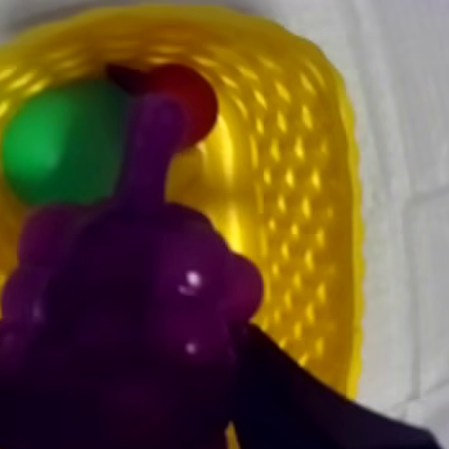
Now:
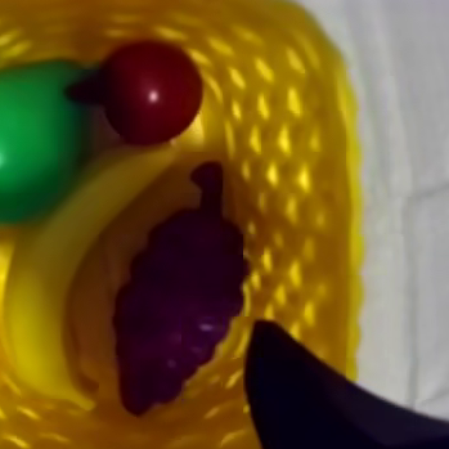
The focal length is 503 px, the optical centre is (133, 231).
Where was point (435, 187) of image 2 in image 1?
[431, 192]
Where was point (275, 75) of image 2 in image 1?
[292, 96]
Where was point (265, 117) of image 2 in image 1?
[283, 131]
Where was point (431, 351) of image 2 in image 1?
[432, 342]
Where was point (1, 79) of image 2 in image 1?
[66, 93]
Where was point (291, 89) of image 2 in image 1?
[304, 107]
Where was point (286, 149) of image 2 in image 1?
[300, 156]
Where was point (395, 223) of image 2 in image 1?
[396, 224]
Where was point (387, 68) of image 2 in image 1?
[387, 88]
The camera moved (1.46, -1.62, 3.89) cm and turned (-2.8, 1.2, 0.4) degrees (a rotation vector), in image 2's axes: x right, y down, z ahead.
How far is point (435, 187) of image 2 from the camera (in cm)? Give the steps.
In image 1: (431, 192)
Lens distortion: too large to triangulate
Depth ≈ 26.3 cm
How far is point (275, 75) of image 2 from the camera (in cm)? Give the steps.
In image 1: (292, 96)
Lens distortion: too large to triangulate
Depth ≈ 17.4 cm
